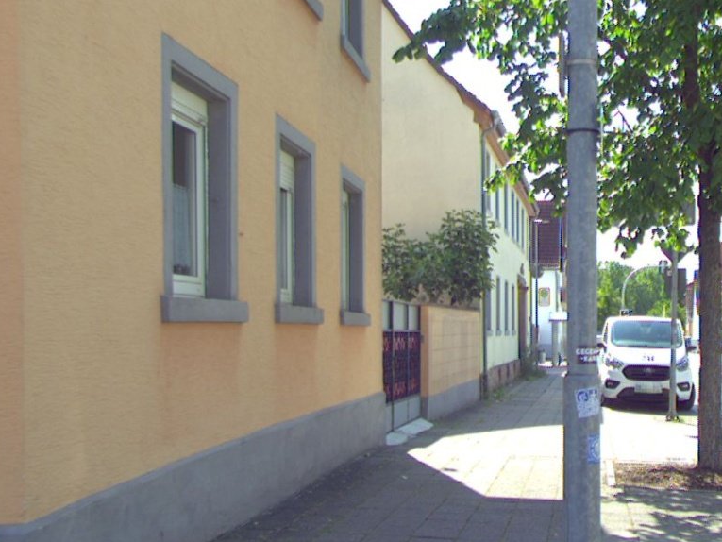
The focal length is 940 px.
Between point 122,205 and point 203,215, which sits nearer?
point 122,205

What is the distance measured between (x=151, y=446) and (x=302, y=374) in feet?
10.3

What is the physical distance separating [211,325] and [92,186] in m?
1.66

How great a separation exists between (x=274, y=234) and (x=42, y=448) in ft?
11.8

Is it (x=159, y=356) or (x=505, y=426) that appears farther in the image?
(x=505, y=426)

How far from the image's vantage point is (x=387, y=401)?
12.2 metres

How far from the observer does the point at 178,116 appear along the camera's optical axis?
6559 millimetres

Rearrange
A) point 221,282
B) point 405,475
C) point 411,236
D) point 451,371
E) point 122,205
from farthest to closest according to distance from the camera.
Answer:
1. point 411,236
2. point 451,371
3. point 405,475
4. point 221,282
5. point 122,205

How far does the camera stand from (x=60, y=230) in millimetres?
4636

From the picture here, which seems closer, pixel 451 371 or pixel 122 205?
pixel 122 205

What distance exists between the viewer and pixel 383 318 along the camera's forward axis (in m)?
13.0

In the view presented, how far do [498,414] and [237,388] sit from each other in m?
10.4

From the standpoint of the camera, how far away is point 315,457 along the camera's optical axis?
8723 mm

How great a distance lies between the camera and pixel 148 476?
5344 millimetres

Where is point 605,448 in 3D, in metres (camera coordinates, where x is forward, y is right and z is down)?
(11.64, 3.14, 2.20)

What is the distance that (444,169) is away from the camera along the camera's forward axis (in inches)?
866

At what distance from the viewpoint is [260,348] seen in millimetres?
7366

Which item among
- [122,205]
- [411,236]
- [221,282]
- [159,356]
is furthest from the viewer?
[411,236]

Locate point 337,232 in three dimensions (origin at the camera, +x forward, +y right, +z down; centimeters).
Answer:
(987, -21, -38)

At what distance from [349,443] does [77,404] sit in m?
5.66

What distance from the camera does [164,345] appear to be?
18.7 feet

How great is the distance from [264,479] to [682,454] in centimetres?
566

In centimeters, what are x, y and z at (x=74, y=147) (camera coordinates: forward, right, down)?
(473, -134, -55)
